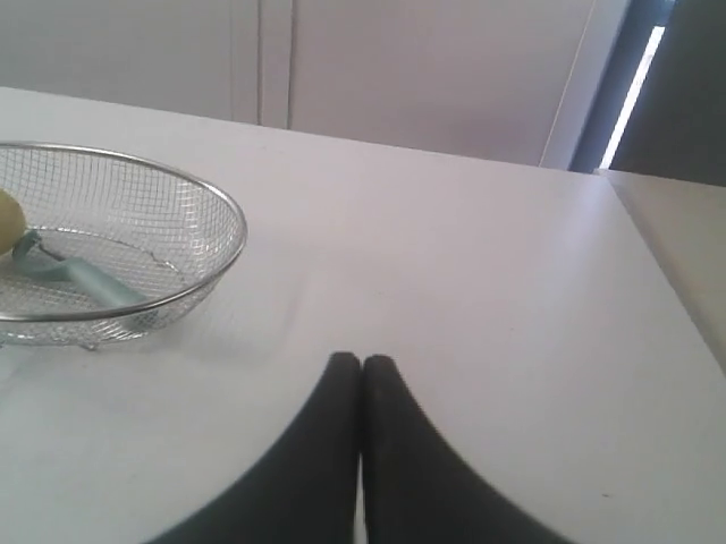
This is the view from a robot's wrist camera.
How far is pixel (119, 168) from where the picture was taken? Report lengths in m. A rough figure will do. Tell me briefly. Pixel (119, 168) is at a depth of 0.49 metres.
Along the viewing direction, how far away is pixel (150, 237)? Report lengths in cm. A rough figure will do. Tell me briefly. The camera is separated from pixel (150, 237) by 49 centimetres.
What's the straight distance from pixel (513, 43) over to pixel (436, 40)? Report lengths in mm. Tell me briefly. Pixel (513, 43) and pixel (436, 40) sit about 122 millimetres from each other.
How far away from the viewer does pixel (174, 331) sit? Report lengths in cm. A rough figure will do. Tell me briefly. Pixel (174, 331) is at a depth of 40 centimetres.
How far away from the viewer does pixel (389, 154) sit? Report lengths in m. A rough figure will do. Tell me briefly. The depth of pixel (389, 154) is 0.70 metres.
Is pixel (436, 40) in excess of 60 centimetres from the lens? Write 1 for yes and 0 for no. 1
